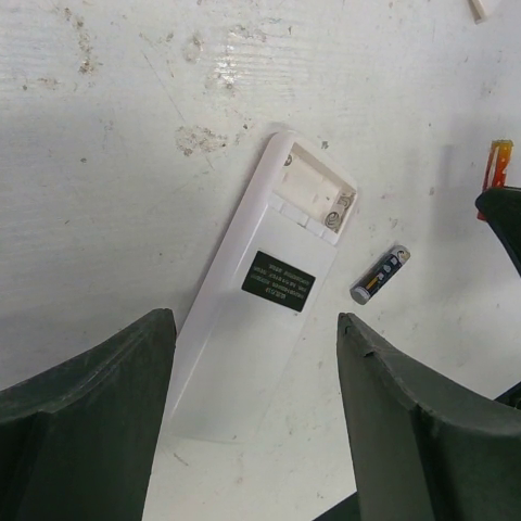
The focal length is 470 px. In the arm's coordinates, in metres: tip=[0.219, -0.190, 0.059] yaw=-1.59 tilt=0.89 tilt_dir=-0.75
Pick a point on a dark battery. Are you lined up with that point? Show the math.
Dark battery: pixel (377, 277)
Where the gripper would land if lowered straight down: (177, 281)
Gap right in the image ≈ 0.114 m
Gap up in the image ≈ -0.018 m
Image right, in the arm's axes = (cos(yaw), sin(yaw)) = (cos(-1.59), sin(-1.59)) = (-0.019, -1.000)
Image up, in the arm's axes = (-sin(yaw), cos(yaw)) = (1.000, -0.019)
Move = gap right · image right + gap up · image up = 0.114 · (-0.019, -1.000) + (-0.018) · (1.000, -0.019) = (-0.020, -0.114) m
Target = tip + move = (0.219, -0.190) + (-0.020, -0.114) = (0.199, -0.304) m
Length of the move = √((-0.020)² + (-0.114)²) = 0.116 m
Lined up (within 0.02 m)? 0.116 ≥ 0.02, so no
